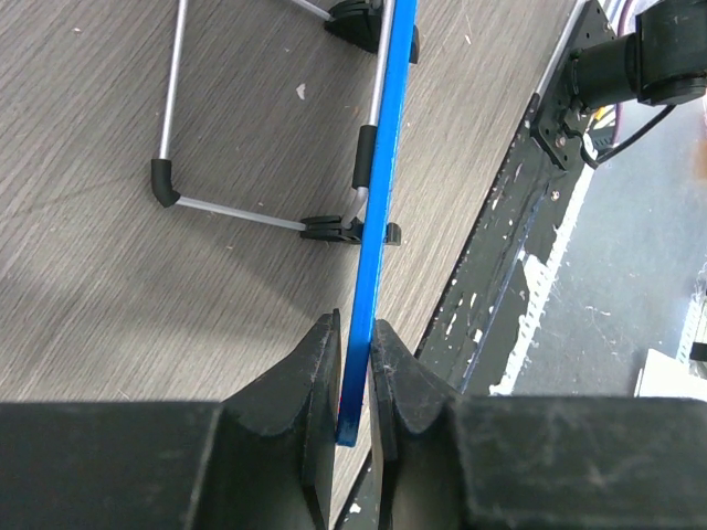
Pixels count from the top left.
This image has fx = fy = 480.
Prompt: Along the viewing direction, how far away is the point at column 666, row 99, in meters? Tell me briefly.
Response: The distance between the lens and the point at column 666, row 99 is 0.428 m.

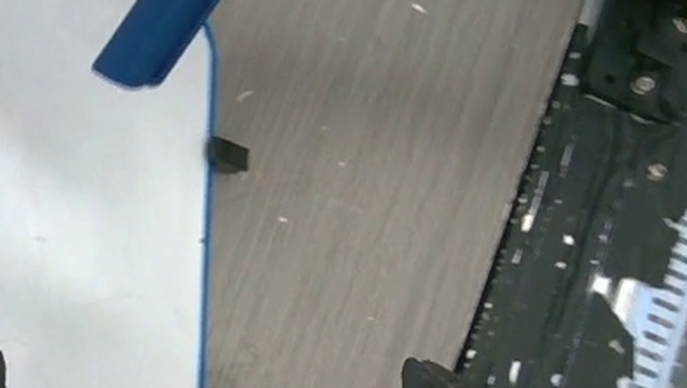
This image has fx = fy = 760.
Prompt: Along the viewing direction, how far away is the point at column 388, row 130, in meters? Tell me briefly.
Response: The distance between the lens and the point at column 388, row 130 is 0.475 m.

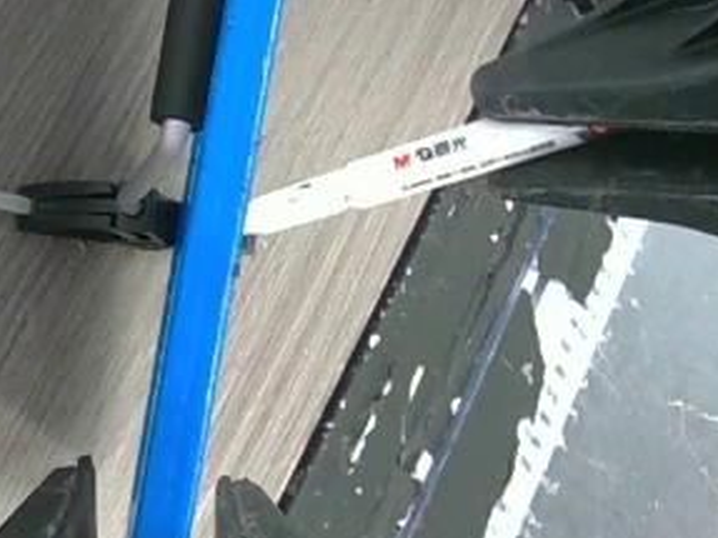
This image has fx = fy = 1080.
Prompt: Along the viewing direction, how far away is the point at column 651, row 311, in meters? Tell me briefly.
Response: The distance between the lens and the point at column 651, row 311 is 0.551 m.

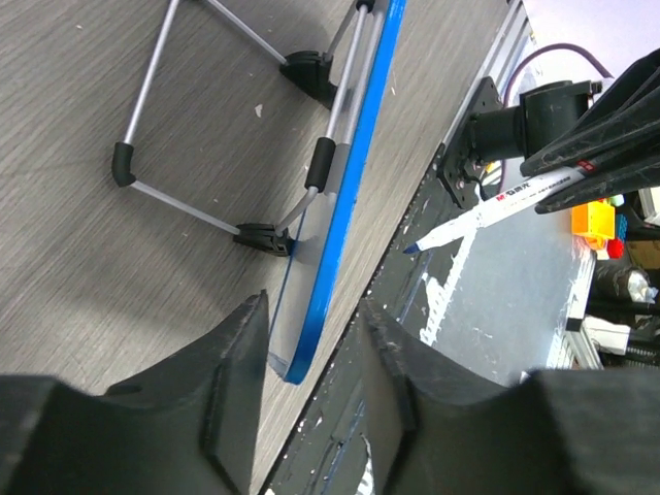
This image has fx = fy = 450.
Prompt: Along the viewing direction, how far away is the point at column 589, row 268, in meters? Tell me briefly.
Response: The distance between the lens and the point at column 589, row 268 is 0.977 m.

